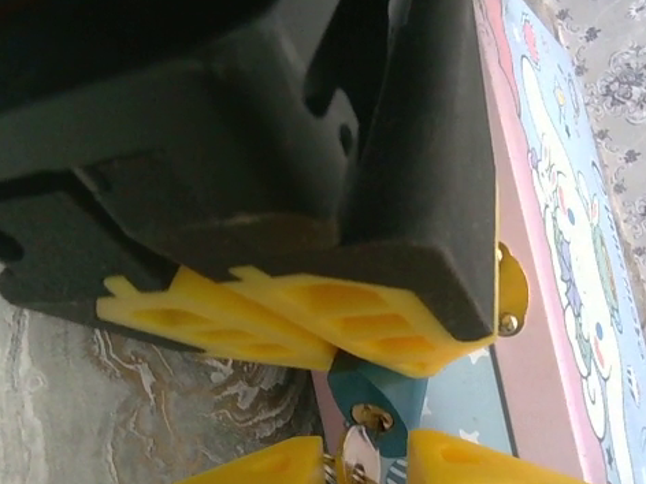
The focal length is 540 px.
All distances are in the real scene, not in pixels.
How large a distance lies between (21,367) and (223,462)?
6.2 cm

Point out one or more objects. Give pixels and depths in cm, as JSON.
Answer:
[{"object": "key", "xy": [355, 465], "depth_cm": 9.2}, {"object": "padlock", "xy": [362, 394], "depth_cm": 9.7}]

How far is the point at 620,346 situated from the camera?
0.562 ft

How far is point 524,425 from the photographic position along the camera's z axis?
0.119 m

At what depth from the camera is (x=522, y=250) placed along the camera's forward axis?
0.396 ft

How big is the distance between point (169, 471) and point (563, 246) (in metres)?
0.124

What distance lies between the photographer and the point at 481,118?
7.8 cm

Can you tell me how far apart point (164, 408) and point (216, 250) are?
117 mm

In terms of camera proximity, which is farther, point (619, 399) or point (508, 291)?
point (619, 399)

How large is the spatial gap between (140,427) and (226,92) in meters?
0.133

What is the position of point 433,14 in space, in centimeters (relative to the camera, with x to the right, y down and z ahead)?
(1.5, -3.1, 7.2)

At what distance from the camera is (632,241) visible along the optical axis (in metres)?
0.484

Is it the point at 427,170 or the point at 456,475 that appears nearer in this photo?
the point at 427,170

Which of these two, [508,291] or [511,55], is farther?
[511,55]

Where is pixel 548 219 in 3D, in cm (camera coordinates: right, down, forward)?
(5.9, -0.6, 13.6)

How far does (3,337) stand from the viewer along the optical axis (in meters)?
0.129

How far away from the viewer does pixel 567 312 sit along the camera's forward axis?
13.1 cm

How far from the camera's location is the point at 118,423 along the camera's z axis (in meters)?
0.141
